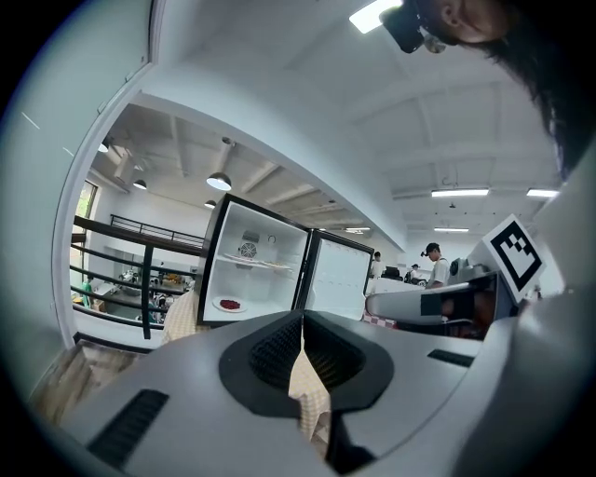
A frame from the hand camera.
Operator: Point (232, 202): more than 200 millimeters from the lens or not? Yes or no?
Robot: Yes
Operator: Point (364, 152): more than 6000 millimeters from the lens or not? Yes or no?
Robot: No
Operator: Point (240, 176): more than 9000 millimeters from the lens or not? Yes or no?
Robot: No
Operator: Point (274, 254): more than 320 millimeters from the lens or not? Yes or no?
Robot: Yes
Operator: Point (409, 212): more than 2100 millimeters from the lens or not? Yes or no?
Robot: Yes
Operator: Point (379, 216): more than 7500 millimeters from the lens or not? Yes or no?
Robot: No
